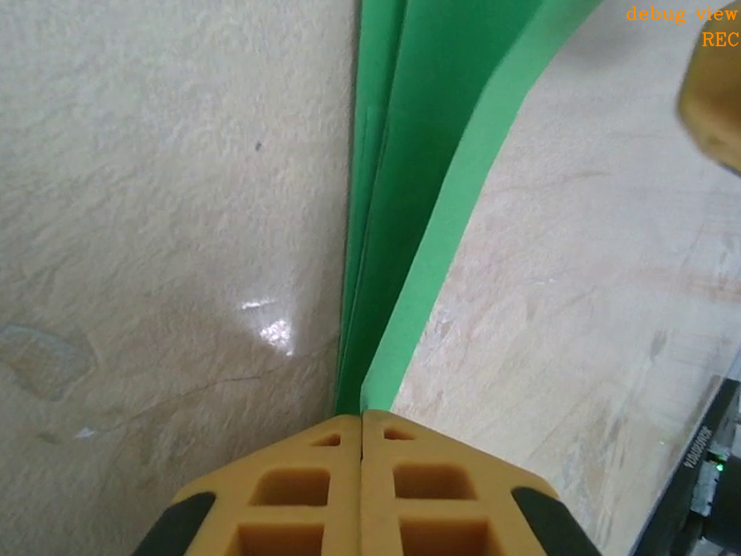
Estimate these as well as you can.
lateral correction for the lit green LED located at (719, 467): Right 25.3 cm.
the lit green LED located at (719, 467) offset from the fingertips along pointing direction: 16.6 cm.
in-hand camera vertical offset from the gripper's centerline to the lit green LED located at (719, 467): Down 20.4 cm.
